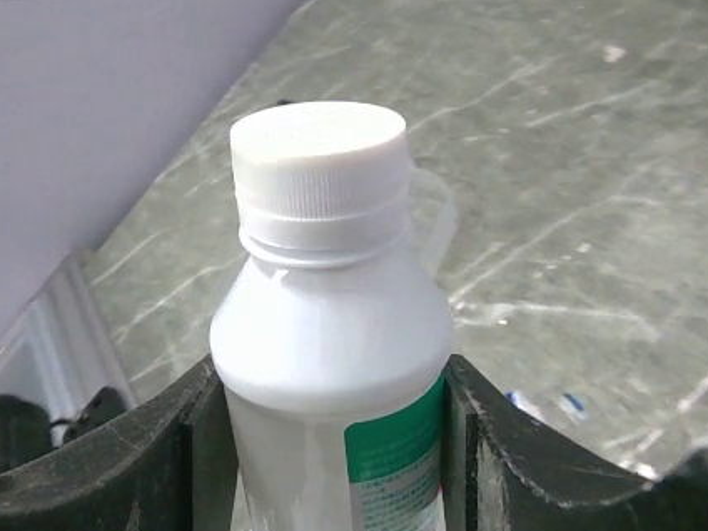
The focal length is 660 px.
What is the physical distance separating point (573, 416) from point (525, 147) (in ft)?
0.589

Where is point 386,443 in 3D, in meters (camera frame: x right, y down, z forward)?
(0.006, 0.031, 0.112)

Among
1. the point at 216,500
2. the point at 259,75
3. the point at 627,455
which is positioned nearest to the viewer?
the point at 216,500

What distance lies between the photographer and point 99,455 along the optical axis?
0.284 feet

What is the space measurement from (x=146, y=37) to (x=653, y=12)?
431 mm

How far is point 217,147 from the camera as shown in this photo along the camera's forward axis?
632 mm

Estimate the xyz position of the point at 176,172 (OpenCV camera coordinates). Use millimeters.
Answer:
(-176, -91, 657)

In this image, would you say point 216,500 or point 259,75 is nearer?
point 216,500

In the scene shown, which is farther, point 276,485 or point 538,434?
point 276,485

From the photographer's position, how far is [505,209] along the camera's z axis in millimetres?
420

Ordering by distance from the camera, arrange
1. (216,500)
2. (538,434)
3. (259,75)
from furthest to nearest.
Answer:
(259,75)
(216,500)
(538,434)

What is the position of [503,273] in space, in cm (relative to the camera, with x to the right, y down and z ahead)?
(9.2, 0.5, 40.3)

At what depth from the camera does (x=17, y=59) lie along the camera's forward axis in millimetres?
568

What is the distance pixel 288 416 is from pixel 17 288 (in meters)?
0.671

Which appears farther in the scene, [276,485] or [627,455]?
[627,455]

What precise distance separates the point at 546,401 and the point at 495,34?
0.277 meters

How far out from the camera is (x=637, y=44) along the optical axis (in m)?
0.412

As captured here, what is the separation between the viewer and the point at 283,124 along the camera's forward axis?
108 millimetres

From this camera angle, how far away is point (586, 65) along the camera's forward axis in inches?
16.82

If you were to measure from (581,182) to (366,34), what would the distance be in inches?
10.22

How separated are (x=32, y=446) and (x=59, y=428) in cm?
16.5

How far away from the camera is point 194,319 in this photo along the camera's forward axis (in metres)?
0.552

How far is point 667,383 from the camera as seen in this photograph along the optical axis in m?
0.325
